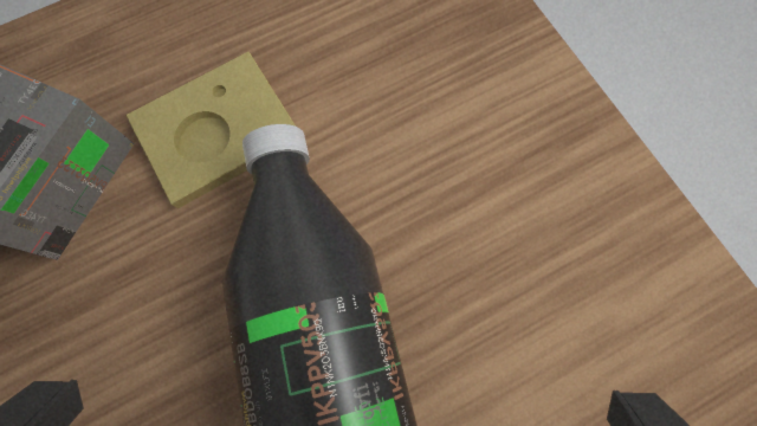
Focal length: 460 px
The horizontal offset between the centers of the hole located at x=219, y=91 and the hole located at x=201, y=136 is 2.9 centimetres.
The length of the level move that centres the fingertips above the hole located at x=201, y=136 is 15.3 centimetres.
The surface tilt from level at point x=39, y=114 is 0 deg.
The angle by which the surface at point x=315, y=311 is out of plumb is 77 deg.
